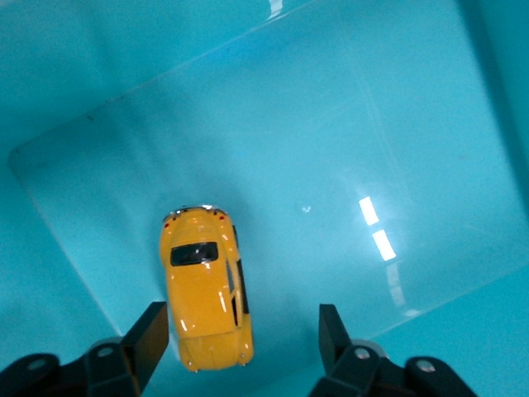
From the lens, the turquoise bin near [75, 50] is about 0.130 metres away.
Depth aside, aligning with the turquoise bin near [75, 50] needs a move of 0.068 metres left and 0.124 metres up.
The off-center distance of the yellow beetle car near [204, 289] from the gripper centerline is 0.023 metres left.
